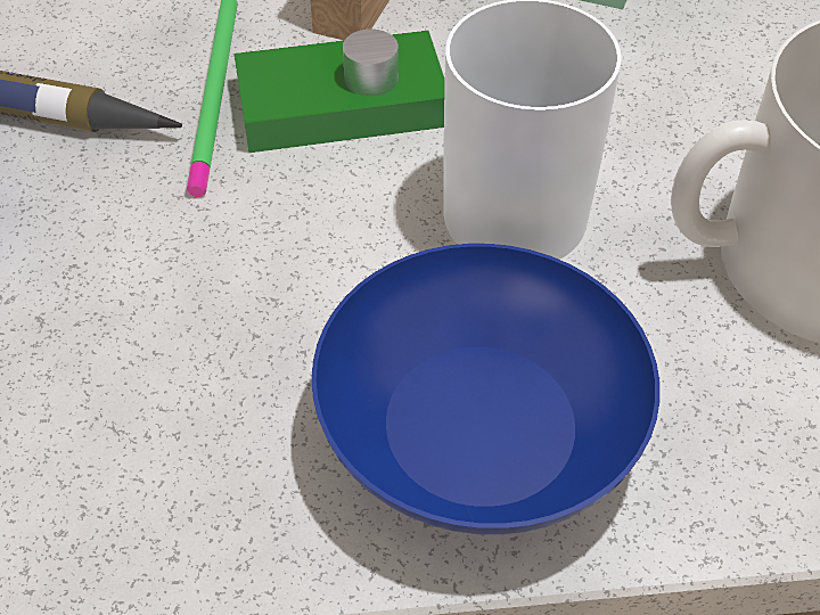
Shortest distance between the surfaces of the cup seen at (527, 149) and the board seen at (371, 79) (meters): 0.029 metres
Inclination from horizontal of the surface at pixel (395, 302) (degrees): 55 degrees
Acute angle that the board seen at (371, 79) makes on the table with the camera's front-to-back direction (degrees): 79 degrees
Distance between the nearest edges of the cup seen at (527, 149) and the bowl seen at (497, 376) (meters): 0.018 metres
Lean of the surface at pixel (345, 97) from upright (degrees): 90 degrees
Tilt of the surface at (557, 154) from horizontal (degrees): 89 degrees
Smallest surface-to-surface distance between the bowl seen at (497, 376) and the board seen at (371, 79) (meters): 0.098 metres
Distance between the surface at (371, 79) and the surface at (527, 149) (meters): 0.106 metres
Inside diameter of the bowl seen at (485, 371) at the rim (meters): 0.109 metres
